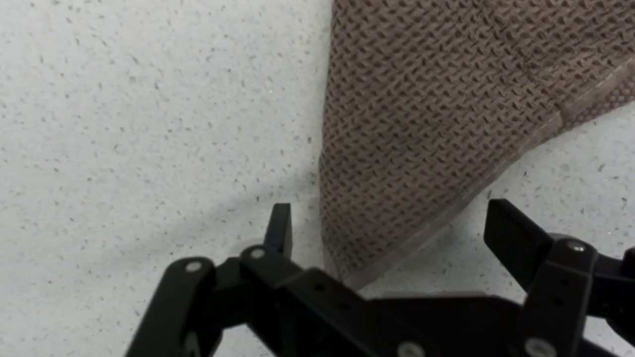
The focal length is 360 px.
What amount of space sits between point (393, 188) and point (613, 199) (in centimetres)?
10.8

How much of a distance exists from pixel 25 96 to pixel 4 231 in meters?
0.096

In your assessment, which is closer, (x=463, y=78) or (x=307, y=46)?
(x=463, y=78)

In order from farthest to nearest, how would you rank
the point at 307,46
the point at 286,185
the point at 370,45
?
the point at 286,185, the point at 307,46, the point at 370,45

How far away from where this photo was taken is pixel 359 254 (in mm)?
157

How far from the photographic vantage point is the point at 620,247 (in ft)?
0.574

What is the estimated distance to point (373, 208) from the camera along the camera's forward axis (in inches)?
5.95

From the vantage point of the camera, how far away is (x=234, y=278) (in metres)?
0.110

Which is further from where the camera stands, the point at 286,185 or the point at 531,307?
the point at 286,185

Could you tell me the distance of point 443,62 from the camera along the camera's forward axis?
0.456 feet

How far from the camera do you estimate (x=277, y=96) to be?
0.175 metres

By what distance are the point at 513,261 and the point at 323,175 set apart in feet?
0.267

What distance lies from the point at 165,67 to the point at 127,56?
0.066 ft

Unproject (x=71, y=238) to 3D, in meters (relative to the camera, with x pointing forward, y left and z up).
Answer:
(0.225, 0.155, -0.040)

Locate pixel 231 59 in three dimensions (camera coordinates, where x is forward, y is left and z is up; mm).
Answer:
(172, 42, 55)

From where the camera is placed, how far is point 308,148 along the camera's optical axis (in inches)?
7.17

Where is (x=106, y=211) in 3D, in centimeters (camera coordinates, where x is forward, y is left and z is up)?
(21.4, 12.7, -2.2)

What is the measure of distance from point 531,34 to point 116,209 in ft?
0.743

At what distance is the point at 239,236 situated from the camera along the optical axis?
0.676 ft

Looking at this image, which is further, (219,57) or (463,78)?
(219,57)

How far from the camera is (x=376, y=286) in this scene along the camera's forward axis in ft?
0.670

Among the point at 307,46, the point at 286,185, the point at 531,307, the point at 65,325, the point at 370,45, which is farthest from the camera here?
the point at 65,325

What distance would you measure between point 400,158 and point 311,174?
54 mm
